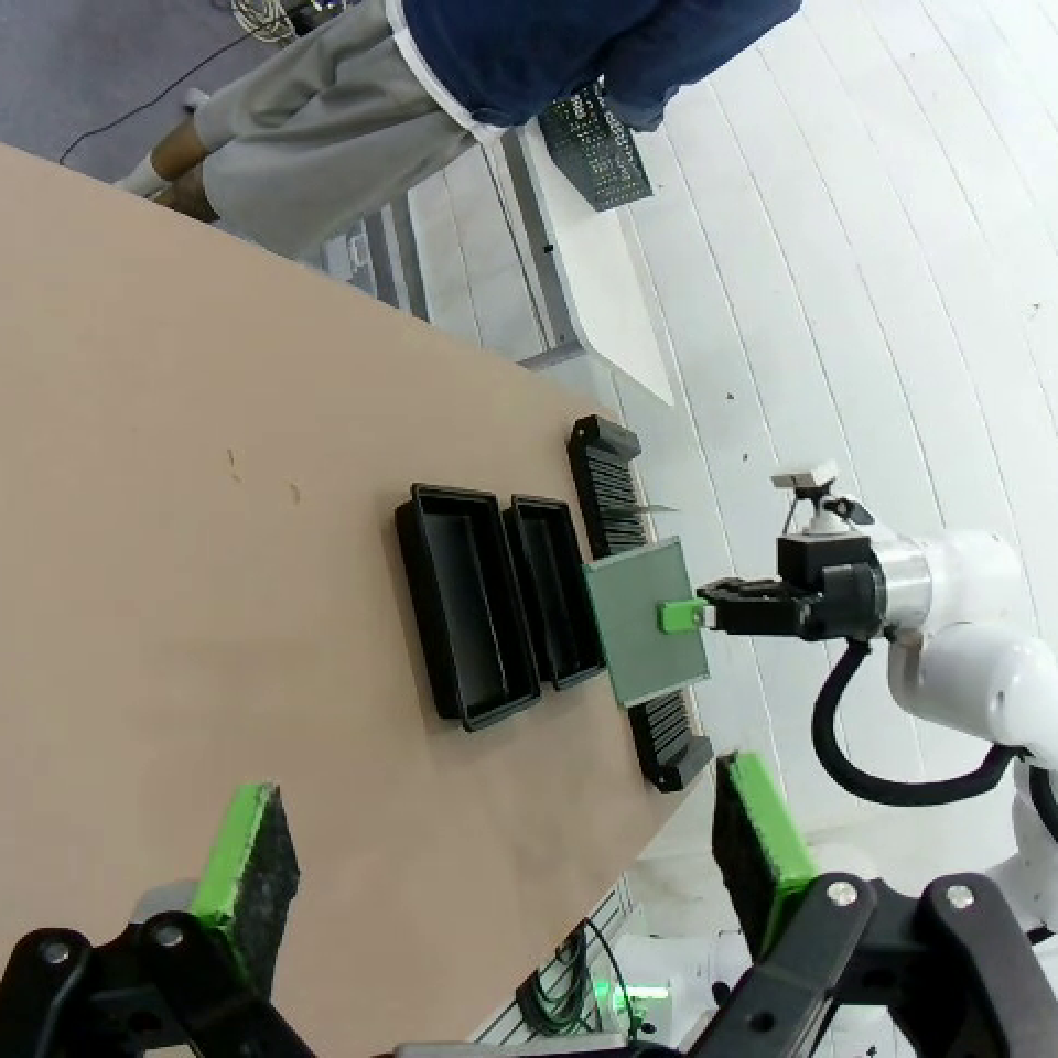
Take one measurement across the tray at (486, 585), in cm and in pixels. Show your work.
Real size: about 18.8 cm
Edge pixels: (441, 489), (493, 721)
Apparent size = sqrt((493 - 441)^2 + (721 - 489)^2) = 238 px
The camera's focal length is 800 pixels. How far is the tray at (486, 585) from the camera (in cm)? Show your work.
Distance = focal length * real size / apparent size = 800 * 18.8 / 238 = 63.2 cm
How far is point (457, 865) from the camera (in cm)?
55.0
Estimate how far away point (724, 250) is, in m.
2.110
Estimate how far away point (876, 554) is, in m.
0.591
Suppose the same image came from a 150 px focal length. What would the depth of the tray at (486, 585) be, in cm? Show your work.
Distance = focal length * real size / apparent size = 150 * 18.8 / 238 = 11.8 cm
